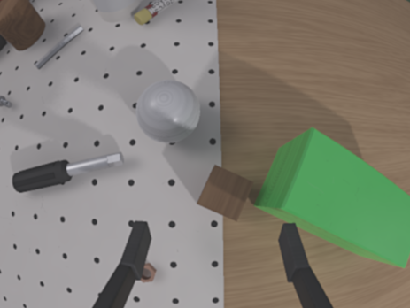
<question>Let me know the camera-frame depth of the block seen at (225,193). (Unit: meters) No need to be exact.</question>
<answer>0.13 m</answer>
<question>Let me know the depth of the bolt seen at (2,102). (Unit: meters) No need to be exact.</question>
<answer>0.16 m</answer>
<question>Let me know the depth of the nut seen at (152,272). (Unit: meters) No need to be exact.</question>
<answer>0.14 m</answer>
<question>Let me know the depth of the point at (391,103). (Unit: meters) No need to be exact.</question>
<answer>0.19 m</answer>
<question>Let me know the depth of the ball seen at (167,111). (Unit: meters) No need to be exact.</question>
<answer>0.13 m</answer>
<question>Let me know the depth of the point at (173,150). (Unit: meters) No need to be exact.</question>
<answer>0.16 m</answer>
